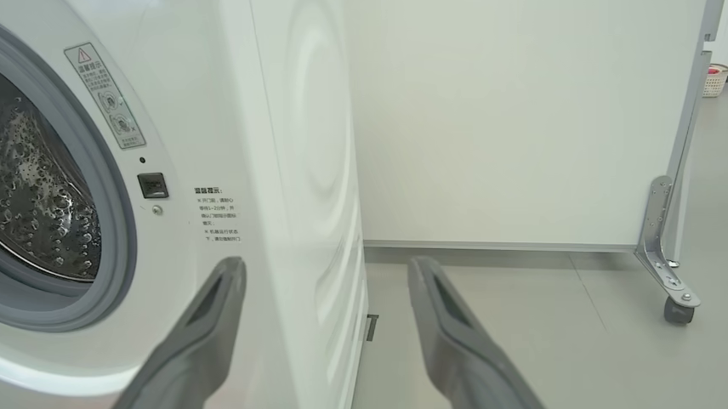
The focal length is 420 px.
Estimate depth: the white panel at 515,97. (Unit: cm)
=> Around 85.6 centimetres
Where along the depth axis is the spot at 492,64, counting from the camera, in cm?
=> Around 83.8 centimetres
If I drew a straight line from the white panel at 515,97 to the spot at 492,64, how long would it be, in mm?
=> Around 76 millimetres
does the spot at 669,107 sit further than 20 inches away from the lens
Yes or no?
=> Yes
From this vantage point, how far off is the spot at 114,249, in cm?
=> Around 33.7 centimetres
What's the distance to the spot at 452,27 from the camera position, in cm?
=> Around 82.1 centimetres
